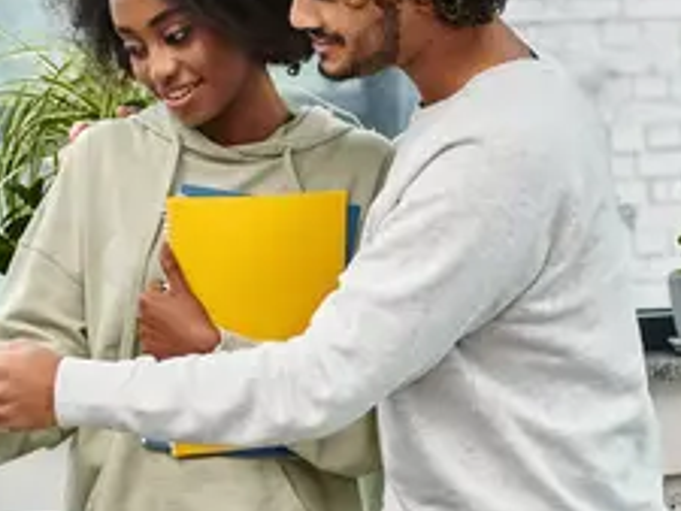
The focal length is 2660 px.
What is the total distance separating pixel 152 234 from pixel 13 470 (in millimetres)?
1367

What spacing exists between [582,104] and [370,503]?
50 cm

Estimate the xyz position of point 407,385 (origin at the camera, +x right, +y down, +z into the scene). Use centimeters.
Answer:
(6, 12, 242)

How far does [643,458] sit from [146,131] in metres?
0.62

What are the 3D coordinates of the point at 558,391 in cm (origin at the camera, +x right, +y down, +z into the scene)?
(19, 12, 238)

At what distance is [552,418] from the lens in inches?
93.2

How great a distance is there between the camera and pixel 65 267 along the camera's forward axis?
2.65 meters

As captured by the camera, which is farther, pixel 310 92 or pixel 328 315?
pixel 310 92

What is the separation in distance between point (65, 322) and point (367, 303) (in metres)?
0.44

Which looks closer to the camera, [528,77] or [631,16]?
[528,77]

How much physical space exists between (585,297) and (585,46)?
2.19 m

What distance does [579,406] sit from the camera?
238 centimetres

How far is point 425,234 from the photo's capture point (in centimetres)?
232

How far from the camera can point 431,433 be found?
2.39m

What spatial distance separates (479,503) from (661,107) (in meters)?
2.31

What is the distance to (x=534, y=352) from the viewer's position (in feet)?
7.79

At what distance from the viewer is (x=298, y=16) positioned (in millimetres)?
2439

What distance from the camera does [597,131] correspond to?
2.45m

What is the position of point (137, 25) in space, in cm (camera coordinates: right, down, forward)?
(-20, -23, 262)

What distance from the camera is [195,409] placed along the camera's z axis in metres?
2.37

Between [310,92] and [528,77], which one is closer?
[528,77]
